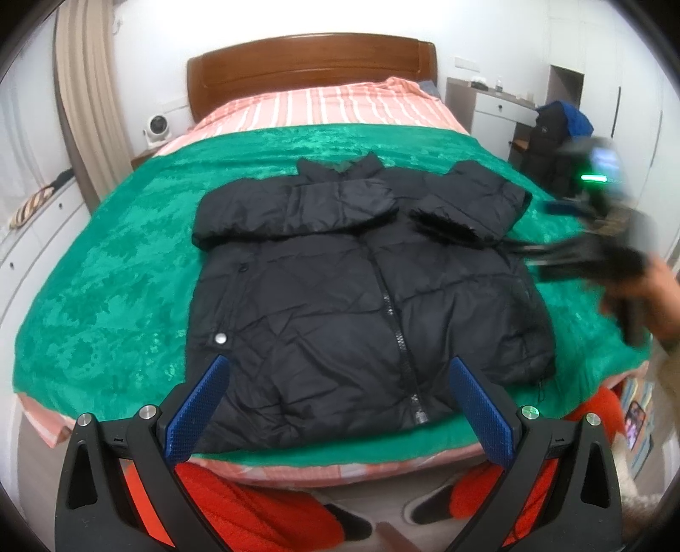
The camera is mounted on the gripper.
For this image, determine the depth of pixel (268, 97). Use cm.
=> approx. 136.9 centimetres
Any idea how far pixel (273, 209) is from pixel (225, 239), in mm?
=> approx. 102 millimetres
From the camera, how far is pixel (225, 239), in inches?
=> approx. 15.5 inches
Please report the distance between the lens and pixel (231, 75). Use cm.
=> approx. 138.3 centimetres
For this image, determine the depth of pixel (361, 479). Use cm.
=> approx. 24.8 centimetres
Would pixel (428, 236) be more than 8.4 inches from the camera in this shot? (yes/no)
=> yes
